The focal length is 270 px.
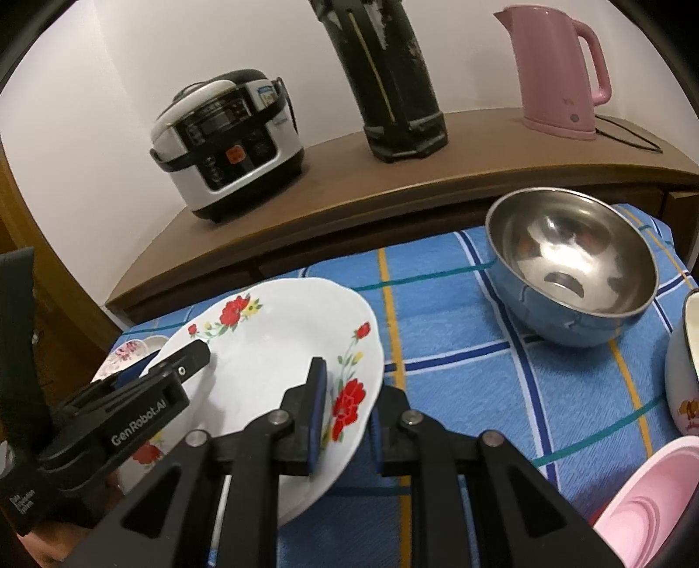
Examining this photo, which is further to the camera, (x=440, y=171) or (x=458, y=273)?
(x=440, y=171)

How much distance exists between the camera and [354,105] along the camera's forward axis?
0.484m

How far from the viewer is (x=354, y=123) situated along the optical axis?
0.514 m

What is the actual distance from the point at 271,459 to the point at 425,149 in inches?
13.08

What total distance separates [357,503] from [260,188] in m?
0.360

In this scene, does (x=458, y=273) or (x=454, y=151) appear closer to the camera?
(x=458, y=273)

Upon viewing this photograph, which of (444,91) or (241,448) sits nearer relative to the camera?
(241,448)

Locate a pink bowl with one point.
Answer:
[647,503]

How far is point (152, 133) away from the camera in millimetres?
259

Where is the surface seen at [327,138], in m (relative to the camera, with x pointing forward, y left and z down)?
(0.543, 0.033, -0.371)

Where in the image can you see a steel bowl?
(572, 262)

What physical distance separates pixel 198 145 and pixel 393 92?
243 millimetres

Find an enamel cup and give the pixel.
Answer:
(686,363)

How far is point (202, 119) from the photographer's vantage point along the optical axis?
247mm

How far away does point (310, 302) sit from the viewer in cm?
16.2

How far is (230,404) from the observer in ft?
0.481

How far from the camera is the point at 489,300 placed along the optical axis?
174mm

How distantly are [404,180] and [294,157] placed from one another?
18.4cm

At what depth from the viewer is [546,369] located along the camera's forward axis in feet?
0.409

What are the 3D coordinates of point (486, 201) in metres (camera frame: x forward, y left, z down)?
(0.238, -0.152, -0.102)

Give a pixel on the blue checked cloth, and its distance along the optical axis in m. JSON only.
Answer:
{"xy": [459, 350], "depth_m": 0.158}
